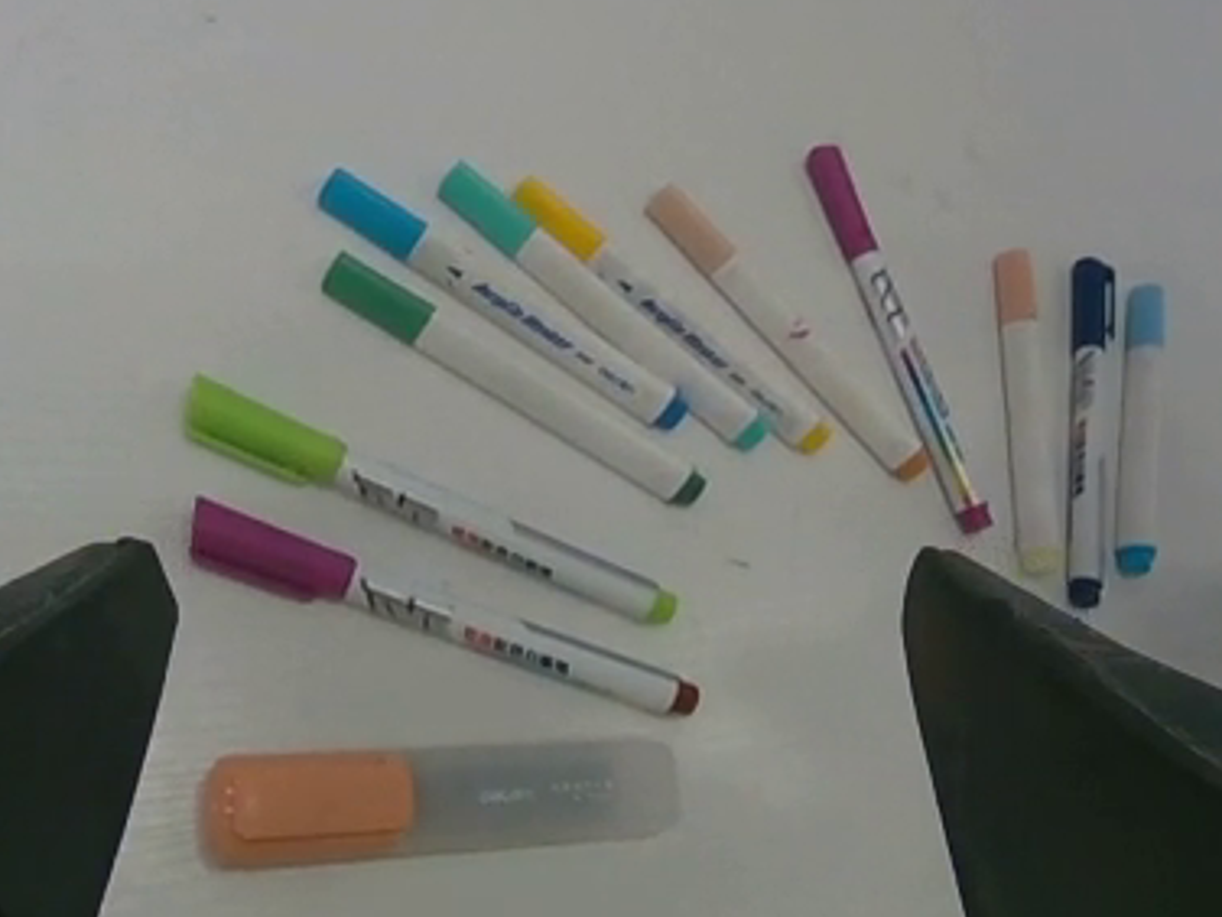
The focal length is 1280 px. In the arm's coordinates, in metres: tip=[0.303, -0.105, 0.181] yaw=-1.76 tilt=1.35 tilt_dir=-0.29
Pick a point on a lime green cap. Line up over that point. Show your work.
Lime green cap: at (225, 424)
Going straight down, the gripper lands at: (259, 778)
Error right in the picture ≈ -0.017 m
Error up in the picture ≈ 0.085 m
Picture right, in the arm's axes = (cos(yaw), sin(yaw)) = (cos(-1.76), sin(-1.76)) = (-0.188, -0.982)
Picture up, in the arm's axes = (-sin(yaw), cos(yaw)) = (0.982, -0.188)
Move = error right × picture right + error up × picture up = -0.017 × (-0.188, -0.982) + 0.085 × (0.982, -0.188) = (0.087, 0.001) m
Goal = tip + move = (0.303, -0.105) + (0.087, 0.001) = (0.390, -0.104) m
Distance to move = √(0.087² + 0.001²) = 0.087 m
Lined up before moving (within 0.02 m)? 0.087 ≥ 0.02, so no
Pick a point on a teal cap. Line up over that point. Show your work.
Teal cap: at (472, 196)
Going straight down, the gripper lands at: (259, 778)
Error right in the picture ≈ 0.043 m
Error up in the picture ≈ 0.171 m
Picture right, in the arm's axes = (cos(yaw), sin(yaw)) = (cos(-1.76), sin(-1.76)) = (-0.188, -0.982)
Picture up, in the arm's axes = (-sin(yaw), cos(yaw)) = (0.982, -0.188)
Move = error right × picture right + error up × picture up = 0.043 × (-0.188, -0.982) + 0.171 × (0.982, -0.188) = (0.160, -0.074) m
Goal = tip + move = (0.303, -0.105) + (0.160, -0.074) = (0.463, -0.179) m
Distance to move = √(0.160² + (-0.074)²) = 0.176 m
Lined up before moving (within 0.02 m)? 0.176 ≥ 0.02, so no
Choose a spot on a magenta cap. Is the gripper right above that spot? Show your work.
Magenta cap: at (235, 544)
Going straight down, the gripper lands at: (259, 778)
Error right in the picture ≈ -0.012 m
Error up in the picture ≈ 0.055 m
Picture right, in the arm's axes = (cos(yaw), sin(yaw)) = (cos(-1.76), sin(-1.76)) = (-0.188, -0.982)
Picture up, in the arm's axes = (-sin(yaw), cos(yaw)) = (0.982, -0.188)
Move = error right × picture right + error up × picture up = -0.012 × (-0.188, -0.982) + 0.055 × (0.982, -0.188) = (0.056, 0.001) m
Goal = tip + move = (0.303, -0.105) + (0.056, 0.001) = (0.359, -0.104) m
Distance to move = √(0.056² + 0.001²) = 0.056 m
Lined up (within 0.02 m)? 0.056 ≥ 0.02, so no
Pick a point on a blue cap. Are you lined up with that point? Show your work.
Blue cap: at (349, 203)
Going straight down, the gripper lands at: (259, 778)
Error right in the picture ≈ 0.007 m
Error up in the picture ≈ 0.158 m
Picture right, in the arm's axes = (cos(yaw), sin(yaw)) = (cos(-1.76), sin(-1.76)) = (-0.188, -0.982)
Picture up, in the arm's axes = (-sin(yaw), cos(yaw)) = (0.982, -0.188)
Move = error right × picture right + error up × picture up = 0.007 × (-0.188, -0.982) + 0.158 × (0.982, -0.188) = (0.154, -0.037) m
Goal = tip + move = (0.303, -0.105) + (0.154, -0.037) = (0.457, -0.142) m
Distance to move = √(0.154² + (-0.037)²) = 0.158 m
Lined up (within 0.02 m)? 0.158 ≥ 0.02, so no
